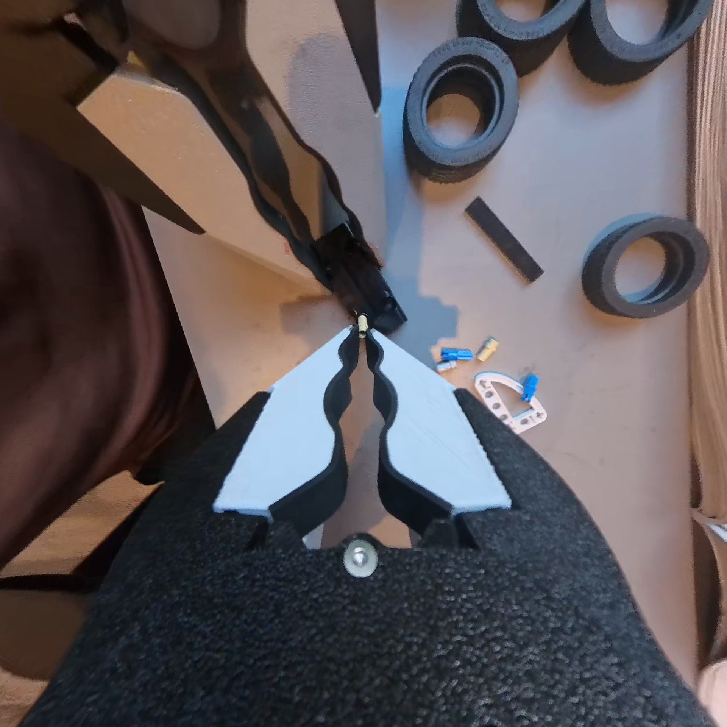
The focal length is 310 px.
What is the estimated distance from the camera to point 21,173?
154mm

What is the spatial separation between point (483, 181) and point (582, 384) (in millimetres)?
114

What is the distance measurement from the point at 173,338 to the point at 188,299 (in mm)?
61

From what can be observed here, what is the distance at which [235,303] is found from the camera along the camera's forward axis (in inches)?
6.63

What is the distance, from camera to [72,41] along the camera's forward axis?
70 mm

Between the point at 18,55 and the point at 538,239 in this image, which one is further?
the point at 538,239

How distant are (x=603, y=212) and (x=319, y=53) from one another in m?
0.136

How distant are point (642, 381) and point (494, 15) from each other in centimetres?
17.3

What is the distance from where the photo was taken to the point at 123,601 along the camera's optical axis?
0.162ft

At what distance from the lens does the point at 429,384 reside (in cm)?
9.9

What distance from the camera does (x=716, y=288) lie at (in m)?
0.133

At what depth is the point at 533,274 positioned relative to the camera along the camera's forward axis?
147mm

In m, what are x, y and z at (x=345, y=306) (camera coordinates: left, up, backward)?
(0.009, 0.030, -0.157)

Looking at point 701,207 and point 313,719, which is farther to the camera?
point 701,207

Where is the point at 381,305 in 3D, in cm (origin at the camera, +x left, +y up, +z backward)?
(-0.9, 2.9, -15.3)

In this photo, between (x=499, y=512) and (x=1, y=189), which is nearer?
(x=499, y=512)

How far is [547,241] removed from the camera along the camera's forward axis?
14.6 centimetres

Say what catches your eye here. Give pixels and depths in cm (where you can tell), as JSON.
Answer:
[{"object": "small tan pin", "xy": [362, 323]}, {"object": "block", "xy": [370, 291], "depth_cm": 15.2}]
